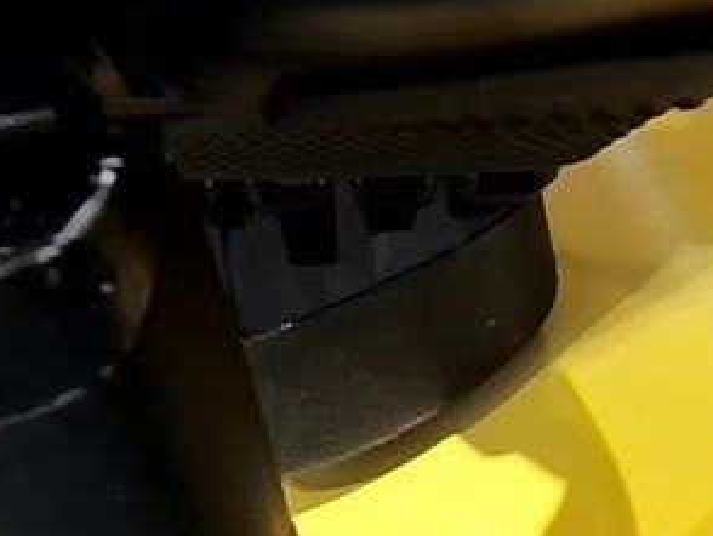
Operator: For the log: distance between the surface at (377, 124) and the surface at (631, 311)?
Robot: 118 mm
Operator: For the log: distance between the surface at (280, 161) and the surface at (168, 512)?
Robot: 36 mm
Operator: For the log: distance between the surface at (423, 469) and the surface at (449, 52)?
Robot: 125 mm
